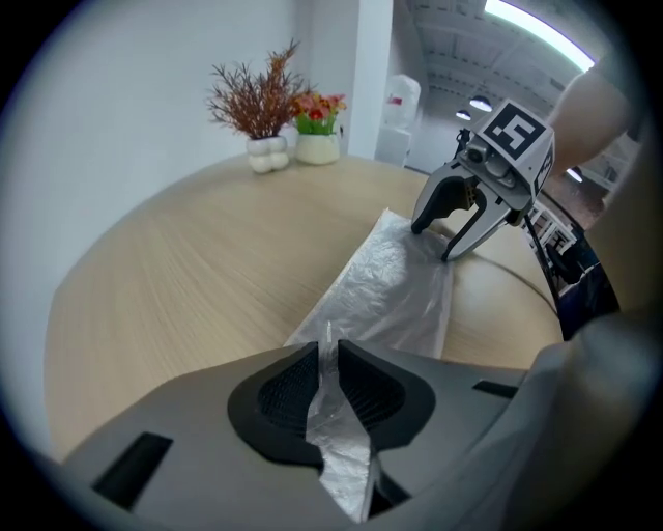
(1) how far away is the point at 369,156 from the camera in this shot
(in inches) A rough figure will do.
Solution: Approx. 42 in.
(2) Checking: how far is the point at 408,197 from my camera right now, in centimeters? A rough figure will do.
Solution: Approx. 29 cm.
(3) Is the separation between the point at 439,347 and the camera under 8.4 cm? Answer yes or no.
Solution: No.
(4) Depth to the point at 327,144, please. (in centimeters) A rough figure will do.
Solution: Approx. 36 cm.
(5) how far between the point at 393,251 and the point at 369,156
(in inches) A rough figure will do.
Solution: Approx. 48 in.
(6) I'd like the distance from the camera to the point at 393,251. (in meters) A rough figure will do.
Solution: Approx. 0.18 m.
